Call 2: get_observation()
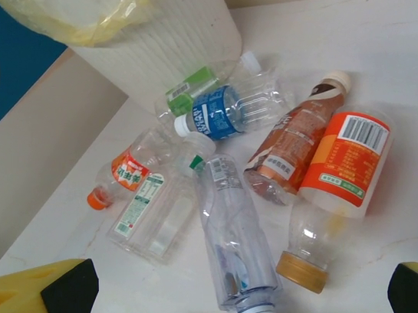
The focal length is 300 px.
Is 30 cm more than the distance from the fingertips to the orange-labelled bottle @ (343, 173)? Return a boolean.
true
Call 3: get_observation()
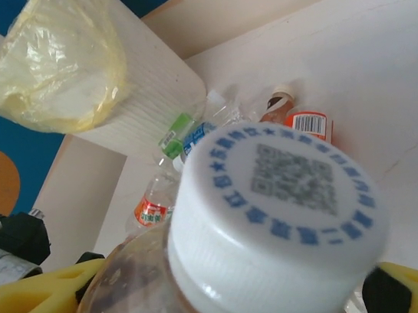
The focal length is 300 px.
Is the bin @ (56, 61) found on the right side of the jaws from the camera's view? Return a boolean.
false
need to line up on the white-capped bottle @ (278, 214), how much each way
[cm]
right 0.6 cm, then up 4.0 cm
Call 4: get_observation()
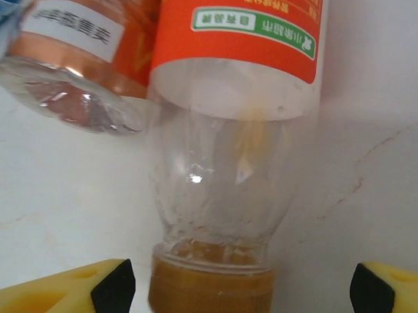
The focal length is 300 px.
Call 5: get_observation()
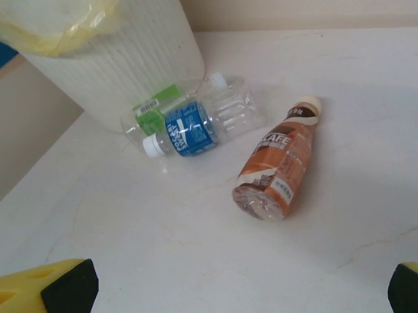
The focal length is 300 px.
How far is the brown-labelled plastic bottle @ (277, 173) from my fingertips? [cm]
~19.1 cm
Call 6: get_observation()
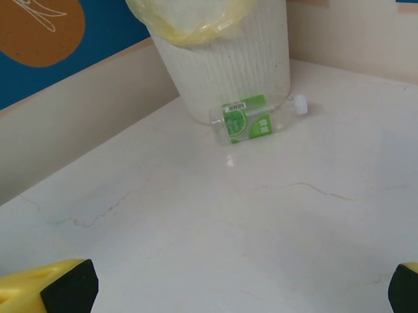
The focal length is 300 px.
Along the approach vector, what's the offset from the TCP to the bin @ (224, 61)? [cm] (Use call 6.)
~41.8 cm
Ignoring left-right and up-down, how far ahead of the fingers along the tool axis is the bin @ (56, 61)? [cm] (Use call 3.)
~33.4 cm
